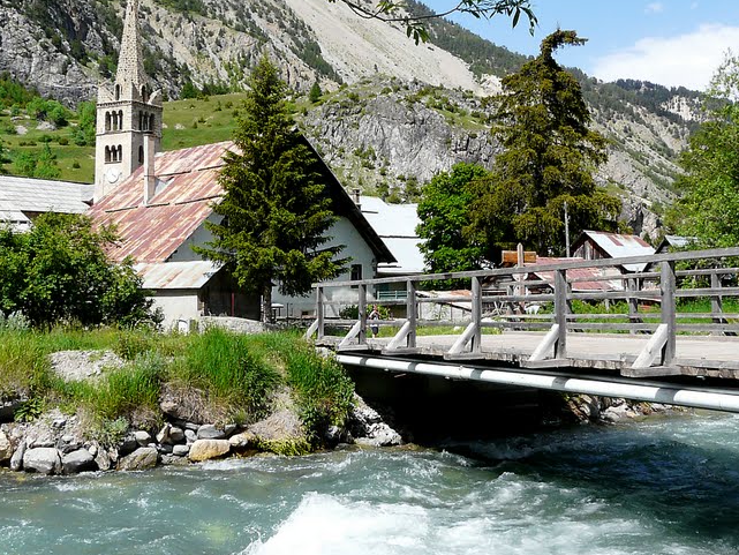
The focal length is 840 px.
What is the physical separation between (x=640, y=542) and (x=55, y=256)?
17.5 meters

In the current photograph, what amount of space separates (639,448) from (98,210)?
94.6 ft

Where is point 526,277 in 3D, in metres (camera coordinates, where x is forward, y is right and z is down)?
(41.26, 7.76, -0.01)

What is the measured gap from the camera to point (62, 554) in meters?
11.2

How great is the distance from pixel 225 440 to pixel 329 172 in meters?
17.0

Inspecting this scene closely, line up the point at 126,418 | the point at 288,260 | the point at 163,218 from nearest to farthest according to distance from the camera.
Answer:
the point at 126,418 → the point at 288,260 → the point at 163,218

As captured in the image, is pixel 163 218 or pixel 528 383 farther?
pixel 163 218

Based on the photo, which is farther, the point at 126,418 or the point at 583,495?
the point at 126,418

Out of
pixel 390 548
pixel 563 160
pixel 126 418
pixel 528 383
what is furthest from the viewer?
pixel 563 160

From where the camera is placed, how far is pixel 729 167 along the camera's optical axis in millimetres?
31194

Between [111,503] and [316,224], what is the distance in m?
13.5

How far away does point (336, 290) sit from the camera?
111ft

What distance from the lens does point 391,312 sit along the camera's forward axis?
3460 cm

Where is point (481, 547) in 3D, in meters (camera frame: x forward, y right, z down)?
(11.30, 1.50, 3.60)

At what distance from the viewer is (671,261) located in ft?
33.5

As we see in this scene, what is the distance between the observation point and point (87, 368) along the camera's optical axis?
18.5m

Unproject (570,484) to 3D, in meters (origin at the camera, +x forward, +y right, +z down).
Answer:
(15.11, 3.62, 3.71)

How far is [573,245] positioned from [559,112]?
8.95 m

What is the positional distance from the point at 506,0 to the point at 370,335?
2198 centimetres

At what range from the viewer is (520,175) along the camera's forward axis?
50.6 meters

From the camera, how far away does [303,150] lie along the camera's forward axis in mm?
26308

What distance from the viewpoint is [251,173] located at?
2585 centimetres
